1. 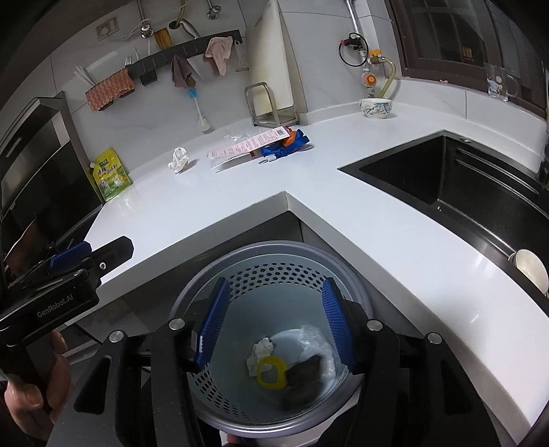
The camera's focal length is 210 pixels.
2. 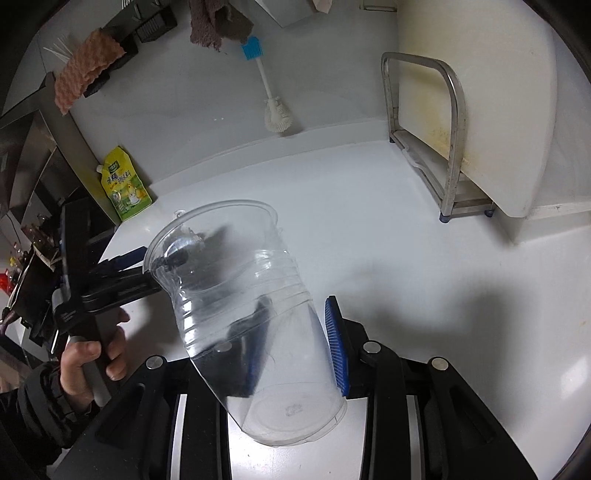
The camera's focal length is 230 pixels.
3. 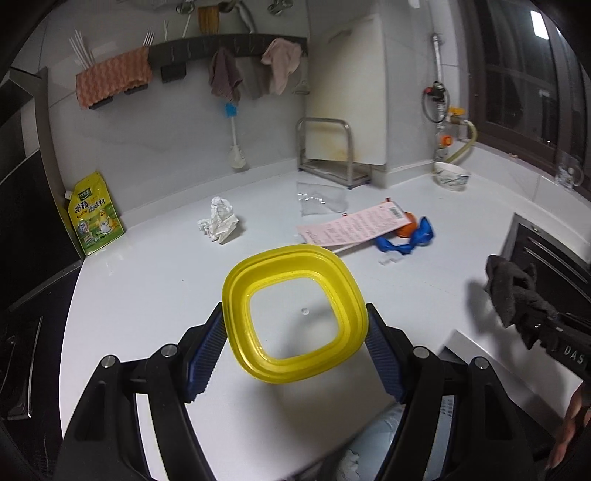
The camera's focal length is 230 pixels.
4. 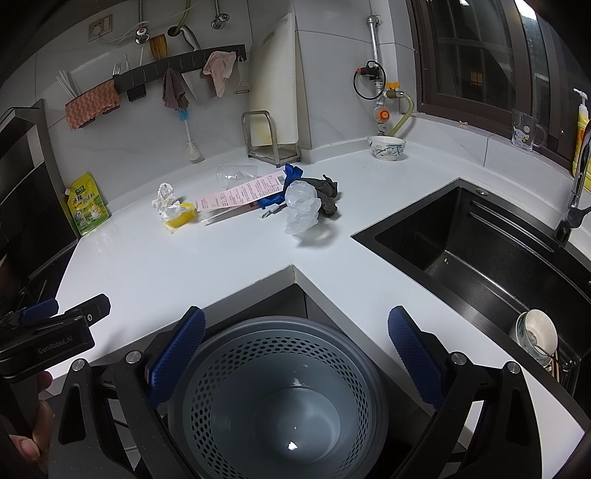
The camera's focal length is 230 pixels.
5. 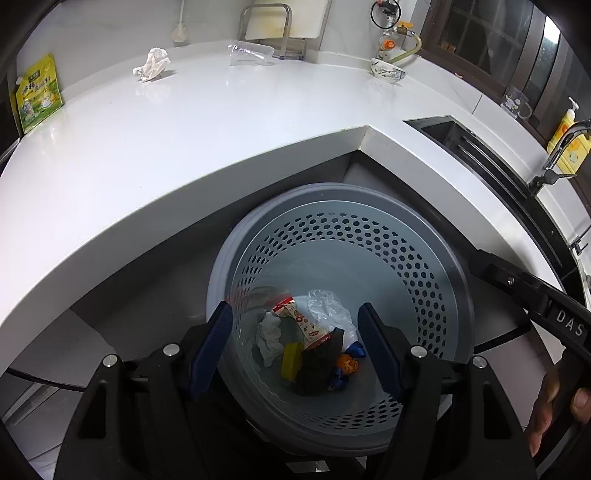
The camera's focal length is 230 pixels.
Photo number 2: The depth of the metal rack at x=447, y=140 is 167 mm.
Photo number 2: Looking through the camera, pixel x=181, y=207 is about 399 mm away.
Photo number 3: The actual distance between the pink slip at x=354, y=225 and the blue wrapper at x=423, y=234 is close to 112 mm.
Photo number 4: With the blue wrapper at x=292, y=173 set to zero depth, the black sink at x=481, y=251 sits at 59 mm.
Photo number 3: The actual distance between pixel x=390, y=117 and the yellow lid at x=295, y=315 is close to 495 mm.
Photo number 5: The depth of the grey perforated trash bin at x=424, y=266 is 254 mm.
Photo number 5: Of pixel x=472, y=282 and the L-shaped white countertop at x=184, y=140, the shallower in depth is the L-shaped white countertop at x=184, y=140.
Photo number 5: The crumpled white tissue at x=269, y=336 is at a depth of 367 mm.
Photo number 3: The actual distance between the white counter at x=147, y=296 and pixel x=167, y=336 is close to 92 mm.
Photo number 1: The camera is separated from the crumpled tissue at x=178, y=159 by 530 mm.
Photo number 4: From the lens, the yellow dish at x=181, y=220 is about 411 mm away.
